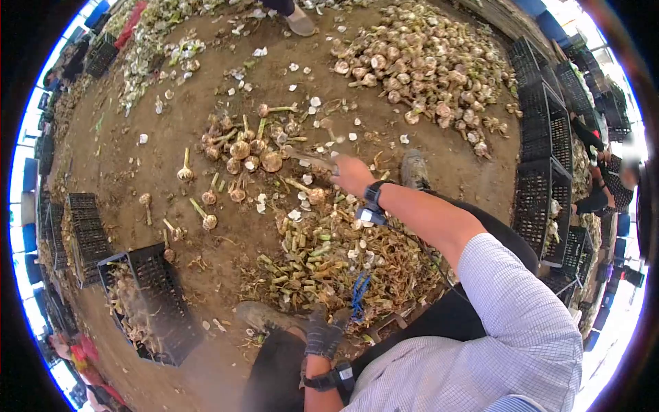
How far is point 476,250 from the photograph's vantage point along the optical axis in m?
0.24

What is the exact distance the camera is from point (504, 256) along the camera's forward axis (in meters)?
0.21

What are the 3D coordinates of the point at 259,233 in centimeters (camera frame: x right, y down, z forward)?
(-22.8, 6.3, 63.8)

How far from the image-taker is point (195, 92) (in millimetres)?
578

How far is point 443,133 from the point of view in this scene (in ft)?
2.17

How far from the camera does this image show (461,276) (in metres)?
0.25

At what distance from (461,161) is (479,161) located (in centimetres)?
9.0

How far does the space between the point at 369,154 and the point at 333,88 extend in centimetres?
26.9

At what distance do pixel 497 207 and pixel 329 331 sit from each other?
0.78 meters

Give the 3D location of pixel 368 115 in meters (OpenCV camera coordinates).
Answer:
(0.123, -0.339, 0.660)

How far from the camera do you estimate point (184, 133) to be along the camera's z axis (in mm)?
598

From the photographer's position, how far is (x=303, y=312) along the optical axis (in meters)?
0.63

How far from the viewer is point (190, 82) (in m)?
0.56

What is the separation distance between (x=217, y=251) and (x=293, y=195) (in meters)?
0.32

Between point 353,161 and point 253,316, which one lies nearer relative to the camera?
point 353,161

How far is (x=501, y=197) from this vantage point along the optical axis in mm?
660

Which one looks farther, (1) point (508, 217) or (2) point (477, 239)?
(1) point (508, 217)

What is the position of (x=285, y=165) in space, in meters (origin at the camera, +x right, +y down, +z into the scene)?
(-0.149, -0.157, 0.661)

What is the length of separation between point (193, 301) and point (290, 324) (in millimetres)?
390

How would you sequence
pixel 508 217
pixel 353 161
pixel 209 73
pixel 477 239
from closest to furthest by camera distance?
pixel 477 239
pixel 353 161
pixel 209 73
pixel 508 217

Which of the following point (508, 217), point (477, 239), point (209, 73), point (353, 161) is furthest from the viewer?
point (508, 217)

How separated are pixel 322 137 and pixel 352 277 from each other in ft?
1.50
